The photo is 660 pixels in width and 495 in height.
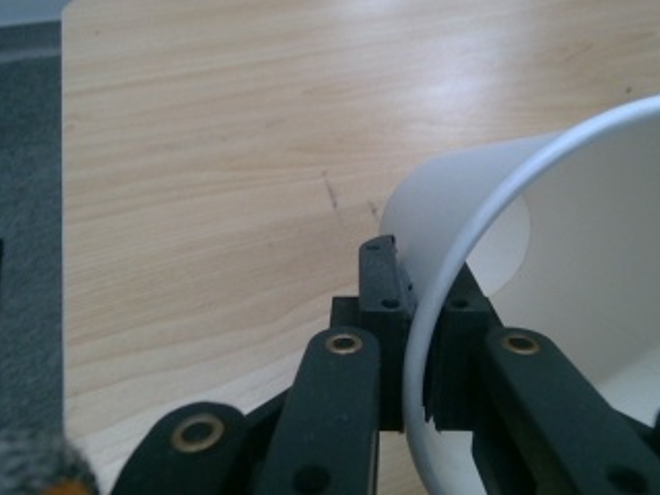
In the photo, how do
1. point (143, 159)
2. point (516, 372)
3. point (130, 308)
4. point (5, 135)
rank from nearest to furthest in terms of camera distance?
1. point (516, 372)
2. point (130, 308)
3. point (143, 159)
4. point (5, 135)

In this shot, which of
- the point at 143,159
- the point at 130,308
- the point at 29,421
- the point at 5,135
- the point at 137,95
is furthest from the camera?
the point at 5,135

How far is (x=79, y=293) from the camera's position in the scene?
23.3cm

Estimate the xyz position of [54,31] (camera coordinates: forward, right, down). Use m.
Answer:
(1.443, -0.858, -0.674)

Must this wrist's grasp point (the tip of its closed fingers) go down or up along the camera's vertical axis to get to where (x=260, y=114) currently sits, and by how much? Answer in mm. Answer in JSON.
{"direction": "up", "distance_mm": 100}

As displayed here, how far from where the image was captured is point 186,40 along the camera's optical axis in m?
0.364

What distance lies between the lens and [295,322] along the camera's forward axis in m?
0.224

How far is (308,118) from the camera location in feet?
1.020

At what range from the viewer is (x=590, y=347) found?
15.9cm

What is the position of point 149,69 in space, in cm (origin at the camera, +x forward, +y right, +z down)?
(34.1, -13.4, -13.3)

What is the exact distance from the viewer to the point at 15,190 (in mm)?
1100

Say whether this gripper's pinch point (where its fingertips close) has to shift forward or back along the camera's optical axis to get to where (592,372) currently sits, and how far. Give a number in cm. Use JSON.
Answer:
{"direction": "forward", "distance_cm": 4.3}

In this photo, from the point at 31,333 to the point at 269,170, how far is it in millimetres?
856

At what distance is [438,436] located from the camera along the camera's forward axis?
0.085m

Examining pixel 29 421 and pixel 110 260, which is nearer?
pixel 110 260

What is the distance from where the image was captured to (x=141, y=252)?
0.810ft

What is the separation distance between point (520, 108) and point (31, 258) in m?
1.038

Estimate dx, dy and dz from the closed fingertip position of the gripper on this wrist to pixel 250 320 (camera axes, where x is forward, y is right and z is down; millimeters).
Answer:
(111, -55, 29)

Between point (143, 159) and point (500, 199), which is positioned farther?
point (143, 159)

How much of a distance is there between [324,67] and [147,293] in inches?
8.55

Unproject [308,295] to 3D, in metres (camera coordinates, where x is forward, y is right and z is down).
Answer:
(0.232, -0.011, 0.025)

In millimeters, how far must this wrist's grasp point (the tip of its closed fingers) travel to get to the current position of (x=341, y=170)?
180

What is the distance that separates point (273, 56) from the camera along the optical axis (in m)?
0.353

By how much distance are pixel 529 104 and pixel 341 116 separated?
14.1 cm

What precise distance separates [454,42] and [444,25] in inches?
1.04

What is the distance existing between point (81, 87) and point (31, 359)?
748 mm

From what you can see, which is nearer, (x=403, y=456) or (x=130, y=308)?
(x=403, y=456)
